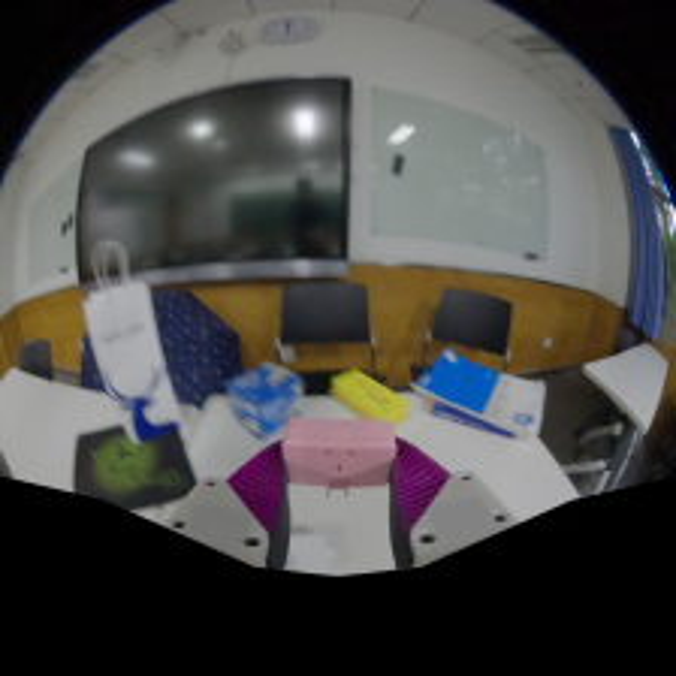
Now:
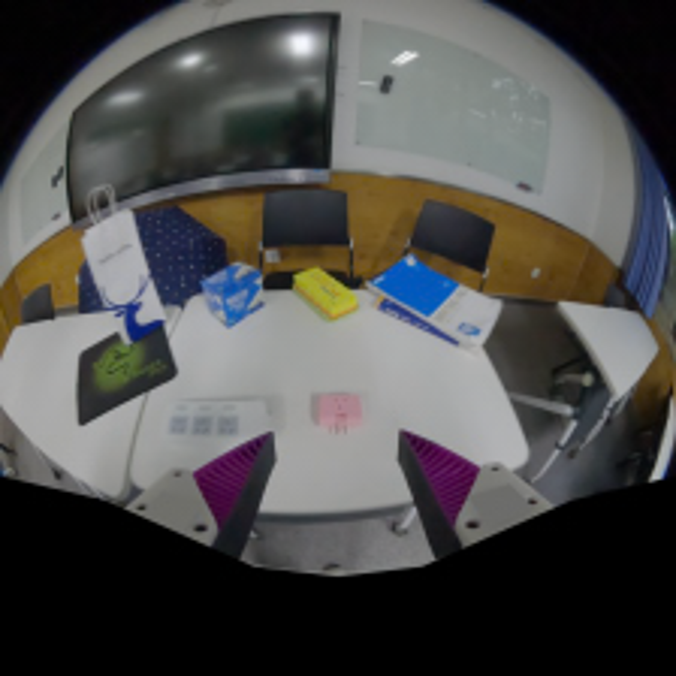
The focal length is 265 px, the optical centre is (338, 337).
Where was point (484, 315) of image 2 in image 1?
[531, 401]
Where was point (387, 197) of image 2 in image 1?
[404, 289]
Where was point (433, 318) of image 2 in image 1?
[486, 414]
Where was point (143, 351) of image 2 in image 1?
[154, 456]
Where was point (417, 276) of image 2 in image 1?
[461, 371]
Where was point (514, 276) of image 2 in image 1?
[528, 351]
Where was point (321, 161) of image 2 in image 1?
[338, 251]
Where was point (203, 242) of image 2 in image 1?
[217, 334]
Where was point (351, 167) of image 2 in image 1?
[368, 258]
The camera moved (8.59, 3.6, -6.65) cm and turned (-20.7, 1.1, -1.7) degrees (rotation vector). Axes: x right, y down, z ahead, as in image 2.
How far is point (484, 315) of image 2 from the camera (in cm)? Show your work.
Same point in image 1: (531, 401)
Lens distortion: too large to triangulate
Estimated depth ~ 58.4 cm
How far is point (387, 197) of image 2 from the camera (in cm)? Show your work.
Same point in image 1: (404, 289)
Lens distortion: too large to triangulate
Estimated depth ~ 140.1 cm
